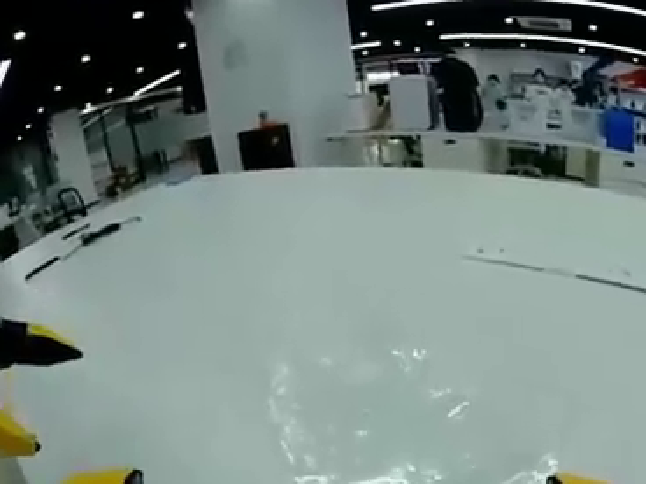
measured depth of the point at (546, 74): 198 inches
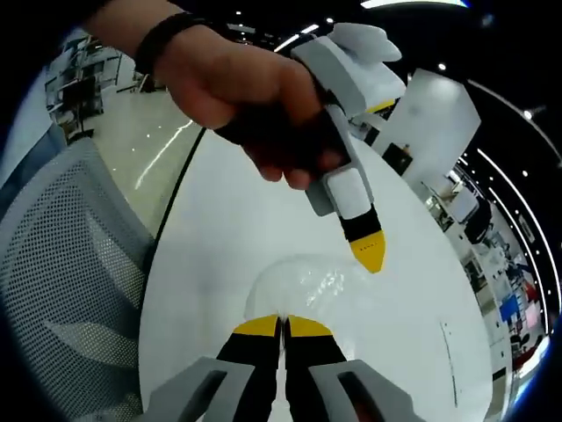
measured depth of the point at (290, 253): 11 inches
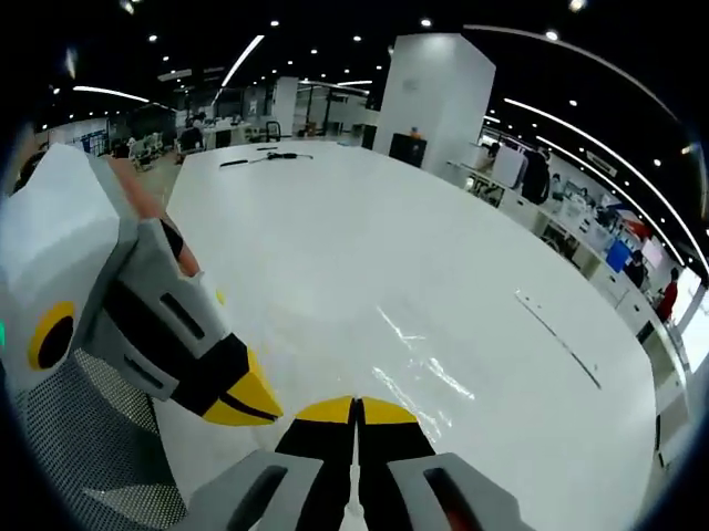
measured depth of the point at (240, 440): 6 inches
